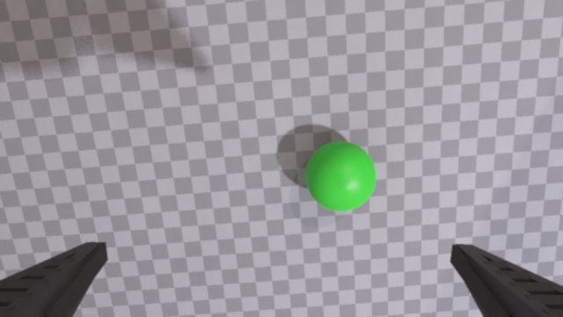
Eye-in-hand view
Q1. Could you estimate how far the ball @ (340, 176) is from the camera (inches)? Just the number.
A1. 8.7

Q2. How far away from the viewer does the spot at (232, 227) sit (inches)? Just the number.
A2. 10.7

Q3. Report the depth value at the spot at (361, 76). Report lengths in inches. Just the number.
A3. 9.6

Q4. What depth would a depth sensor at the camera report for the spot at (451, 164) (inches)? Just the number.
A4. 10.2

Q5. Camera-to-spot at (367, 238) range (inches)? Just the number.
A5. 10.8

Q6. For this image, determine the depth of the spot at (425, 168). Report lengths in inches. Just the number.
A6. 10.3

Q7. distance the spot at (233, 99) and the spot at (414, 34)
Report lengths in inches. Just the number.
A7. 4.3

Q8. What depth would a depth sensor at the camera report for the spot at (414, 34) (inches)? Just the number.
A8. 9.4

